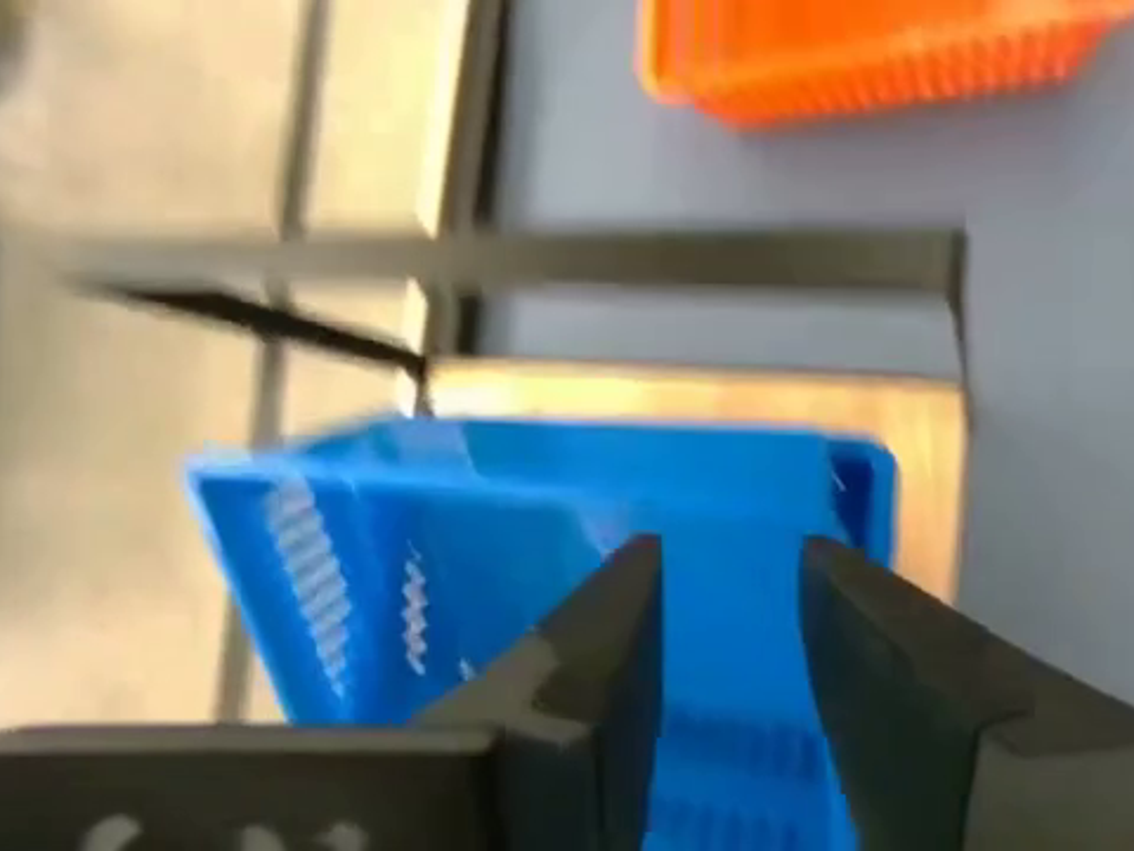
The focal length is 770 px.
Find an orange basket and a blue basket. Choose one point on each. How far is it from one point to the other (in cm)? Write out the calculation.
Orange basket: at (953, 46), depth ≈ 23.8 cm
Blue basket: at (407, 533), depth ≈ 23.1 cm
Difference in the image plane ≈ 22.6 cm
Depth difference = 23.8 - 23.1 = 0.7 cm
Total distance = √(difference in the image plane² + depth difference²) = √(22.6² + 0.7²) = 22.6 cm
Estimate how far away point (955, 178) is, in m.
0.279
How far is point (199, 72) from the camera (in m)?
1.556
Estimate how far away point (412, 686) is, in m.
0.239
